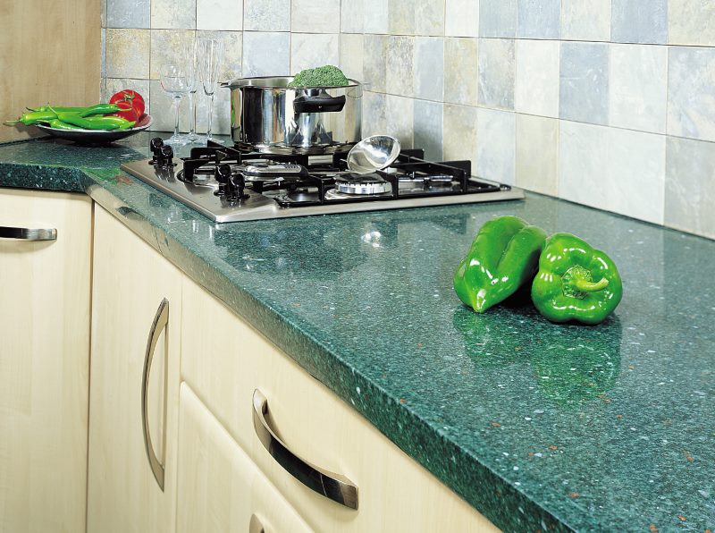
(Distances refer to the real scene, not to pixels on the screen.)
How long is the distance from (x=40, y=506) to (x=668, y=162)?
54.9 inches

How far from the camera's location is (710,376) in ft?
2.43

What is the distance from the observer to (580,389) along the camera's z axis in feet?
2.32

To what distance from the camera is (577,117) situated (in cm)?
153

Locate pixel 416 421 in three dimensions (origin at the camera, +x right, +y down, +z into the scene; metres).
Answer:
(0.04, 0.11, 0.64)

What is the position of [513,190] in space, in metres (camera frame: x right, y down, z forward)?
(0.28, -0.14, 1.58)

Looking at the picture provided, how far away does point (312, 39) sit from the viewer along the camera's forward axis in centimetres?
237

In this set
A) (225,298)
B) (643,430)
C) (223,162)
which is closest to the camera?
(643,430)

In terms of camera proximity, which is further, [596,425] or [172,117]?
[172,117]

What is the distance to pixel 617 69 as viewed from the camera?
1433 millimetres

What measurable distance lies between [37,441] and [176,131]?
2.76ft

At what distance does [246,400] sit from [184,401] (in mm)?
247

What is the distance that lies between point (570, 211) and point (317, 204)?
16.8 inches

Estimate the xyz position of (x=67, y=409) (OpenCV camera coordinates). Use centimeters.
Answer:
(-59, 29, 180)

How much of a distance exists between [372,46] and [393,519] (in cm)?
168

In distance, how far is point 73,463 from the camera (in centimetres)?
180

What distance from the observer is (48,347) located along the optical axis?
5.88 feet

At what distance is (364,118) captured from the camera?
7.48ft

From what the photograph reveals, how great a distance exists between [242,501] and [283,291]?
259mm

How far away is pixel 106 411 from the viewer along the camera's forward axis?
166cm

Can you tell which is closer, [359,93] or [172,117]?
[359,93]

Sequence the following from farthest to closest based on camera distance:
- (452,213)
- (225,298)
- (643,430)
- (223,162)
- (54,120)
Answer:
(54,120) > (223,162) > (452,213) > (225,298) > (643,430)

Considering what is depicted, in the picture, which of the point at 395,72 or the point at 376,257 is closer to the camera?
the point at 376,257
